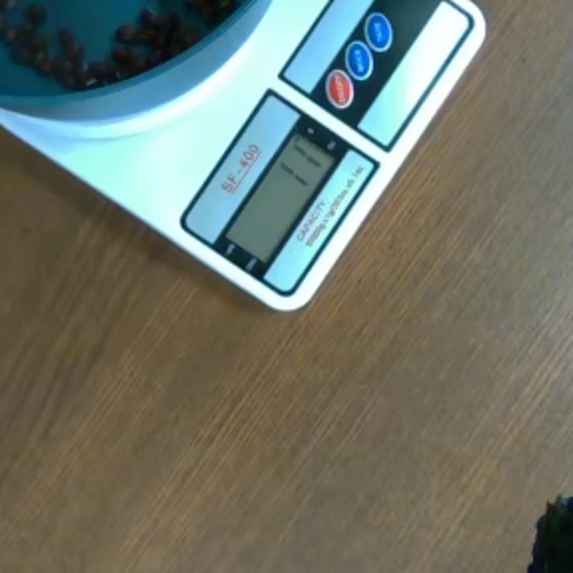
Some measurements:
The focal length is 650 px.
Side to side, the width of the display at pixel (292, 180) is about 2.0 cm.
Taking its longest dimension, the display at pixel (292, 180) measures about 5.1 cm.
